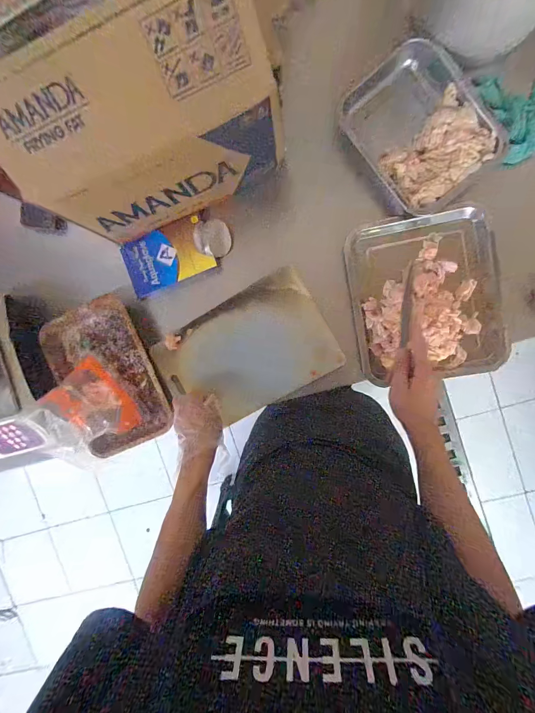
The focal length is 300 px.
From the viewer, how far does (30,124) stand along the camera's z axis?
374mm

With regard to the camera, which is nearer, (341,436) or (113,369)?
(341,436)

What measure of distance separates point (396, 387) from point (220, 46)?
0.49 m

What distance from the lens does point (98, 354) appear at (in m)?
0.67

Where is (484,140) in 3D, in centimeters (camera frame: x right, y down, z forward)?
(36.2, -36.1, 50.7)

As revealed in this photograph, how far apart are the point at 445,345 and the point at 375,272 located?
184 mm

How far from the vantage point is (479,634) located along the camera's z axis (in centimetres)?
29.8

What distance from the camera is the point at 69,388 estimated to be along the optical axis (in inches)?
23.64

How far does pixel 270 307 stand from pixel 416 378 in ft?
1.00

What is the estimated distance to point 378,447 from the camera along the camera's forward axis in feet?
1.53

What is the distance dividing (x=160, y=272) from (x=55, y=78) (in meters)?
0.30

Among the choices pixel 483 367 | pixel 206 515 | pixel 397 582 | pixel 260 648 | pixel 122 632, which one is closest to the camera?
pixel 260 648

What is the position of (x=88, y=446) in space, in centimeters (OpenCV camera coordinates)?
(-37.0, 18.7, 62.9)

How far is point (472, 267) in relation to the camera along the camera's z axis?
55.8 centimetres

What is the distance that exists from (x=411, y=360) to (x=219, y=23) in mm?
486

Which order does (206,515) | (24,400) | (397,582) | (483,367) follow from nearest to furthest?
(397,582) < (206,515) < (483,367) < (24,400)

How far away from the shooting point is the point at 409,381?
456mm

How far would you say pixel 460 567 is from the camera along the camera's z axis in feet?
1.12

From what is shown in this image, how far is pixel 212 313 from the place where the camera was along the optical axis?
630mm

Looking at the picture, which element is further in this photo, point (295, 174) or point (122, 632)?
point (295, 174)

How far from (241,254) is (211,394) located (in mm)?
295

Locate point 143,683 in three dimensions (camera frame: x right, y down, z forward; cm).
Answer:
(-11.8, 31.1, 28.9)

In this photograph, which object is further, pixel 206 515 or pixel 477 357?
pixel 477 357
